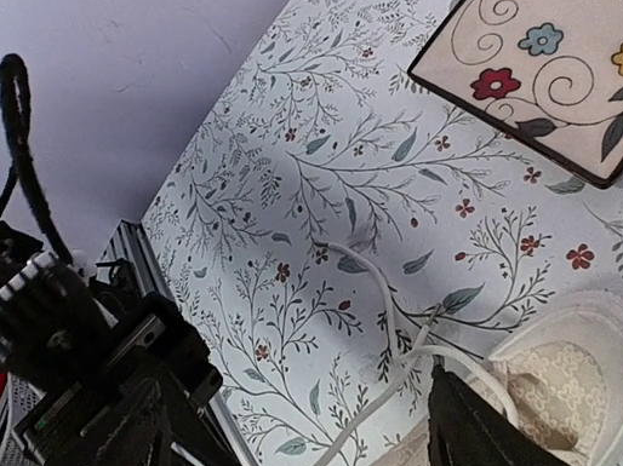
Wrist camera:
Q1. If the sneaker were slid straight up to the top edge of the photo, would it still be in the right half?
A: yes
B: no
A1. A

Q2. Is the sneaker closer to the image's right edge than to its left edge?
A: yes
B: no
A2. A

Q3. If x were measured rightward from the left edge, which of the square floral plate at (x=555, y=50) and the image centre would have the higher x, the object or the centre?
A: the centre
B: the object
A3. B

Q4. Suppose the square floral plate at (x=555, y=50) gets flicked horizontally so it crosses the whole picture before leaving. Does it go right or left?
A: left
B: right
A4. A

